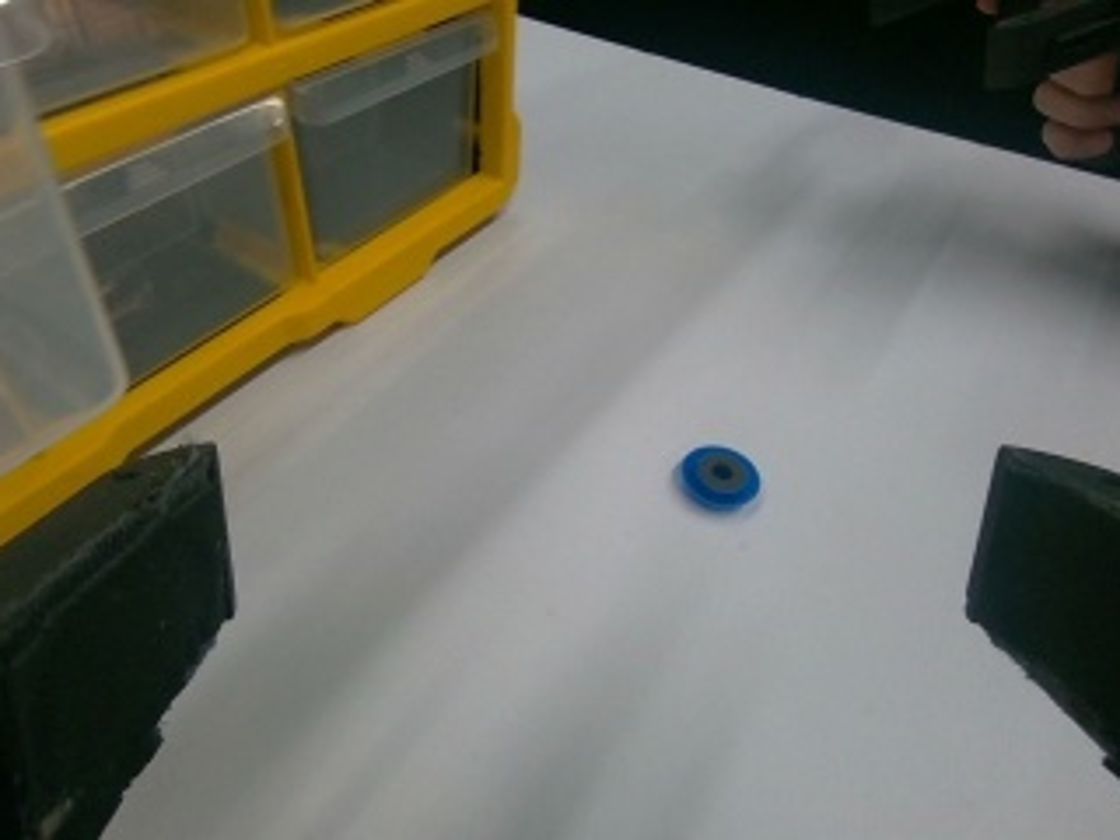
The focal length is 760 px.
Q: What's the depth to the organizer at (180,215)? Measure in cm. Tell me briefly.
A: Estimated at 26 centimeters.
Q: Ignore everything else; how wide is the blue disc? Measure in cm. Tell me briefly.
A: Maybe 3 centimeters.
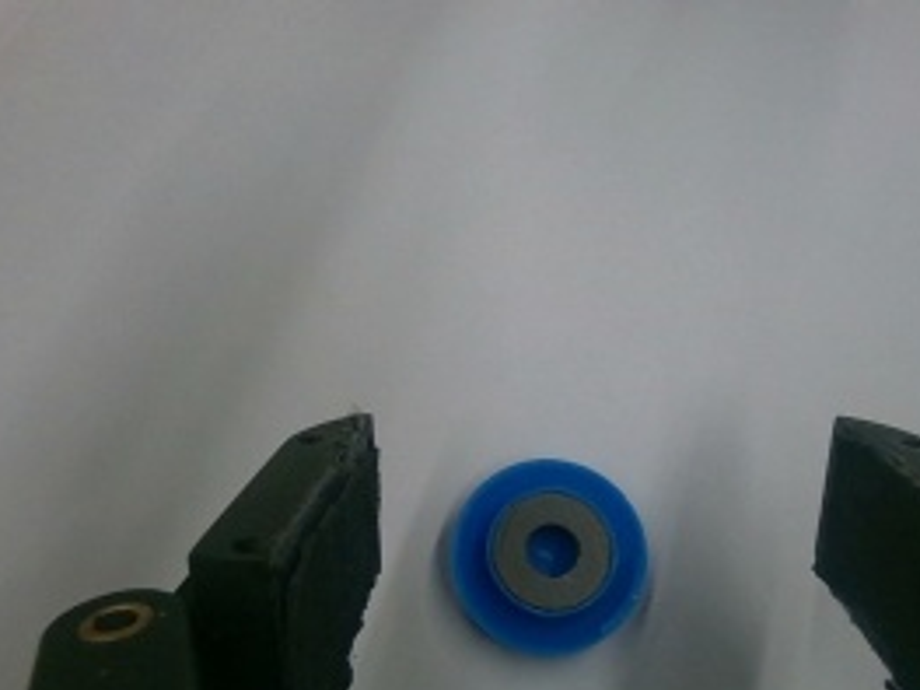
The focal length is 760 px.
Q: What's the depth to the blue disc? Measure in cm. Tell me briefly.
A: Estimated at 11 centimeters.
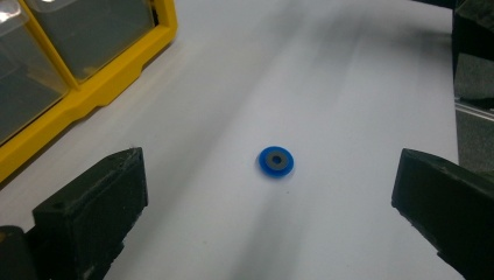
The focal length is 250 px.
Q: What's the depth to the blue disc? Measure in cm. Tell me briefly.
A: Estimated at 21 centimeters.
